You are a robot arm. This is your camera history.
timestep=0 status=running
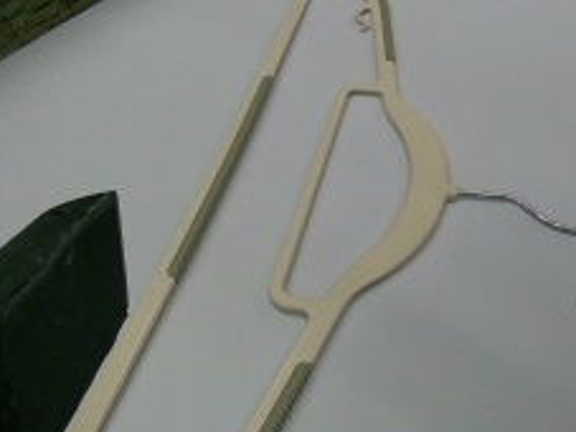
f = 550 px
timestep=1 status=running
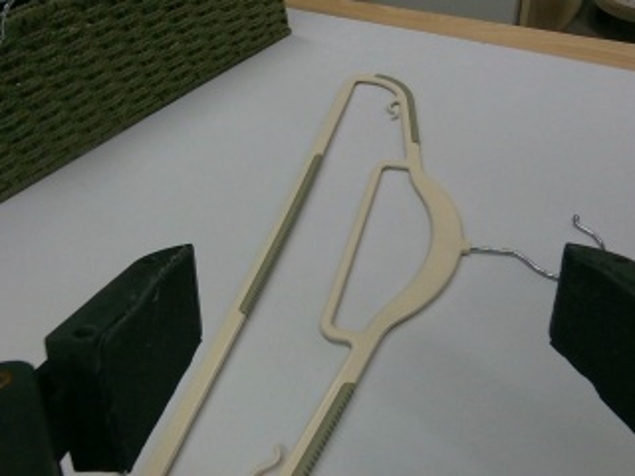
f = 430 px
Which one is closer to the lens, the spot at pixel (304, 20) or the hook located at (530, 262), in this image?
hook located at (530, 262)
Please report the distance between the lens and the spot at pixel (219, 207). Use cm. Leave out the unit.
33.0
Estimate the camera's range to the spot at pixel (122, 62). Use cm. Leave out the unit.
40.6
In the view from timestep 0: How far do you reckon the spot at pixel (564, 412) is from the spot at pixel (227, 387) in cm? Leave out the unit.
12.6
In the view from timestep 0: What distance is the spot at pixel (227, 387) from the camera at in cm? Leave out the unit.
22.5
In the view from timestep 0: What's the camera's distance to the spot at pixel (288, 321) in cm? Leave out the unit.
24.0
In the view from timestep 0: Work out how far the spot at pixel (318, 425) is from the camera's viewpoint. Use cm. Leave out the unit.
20.9
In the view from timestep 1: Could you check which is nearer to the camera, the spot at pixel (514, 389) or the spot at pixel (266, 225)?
spot at pixel (514, 389)
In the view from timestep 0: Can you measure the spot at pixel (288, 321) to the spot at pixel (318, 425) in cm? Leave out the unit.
4.6
